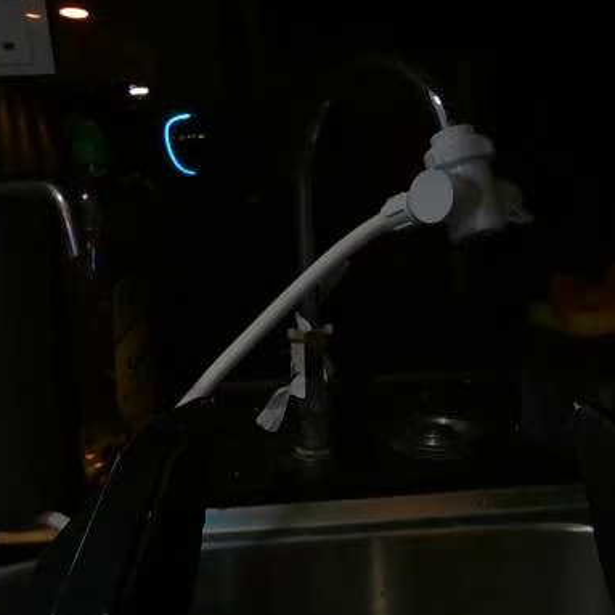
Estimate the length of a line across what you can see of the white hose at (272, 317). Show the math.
Real size ≈ 17.1 cm
Endpoints: (178, 402), (386, 216)
Apparent size = √((386 − 178)² + (402 − 216)²) = 279 px
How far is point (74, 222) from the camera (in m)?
0.328
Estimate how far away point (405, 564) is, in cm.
47.4
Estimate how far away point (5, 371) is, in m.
0.423
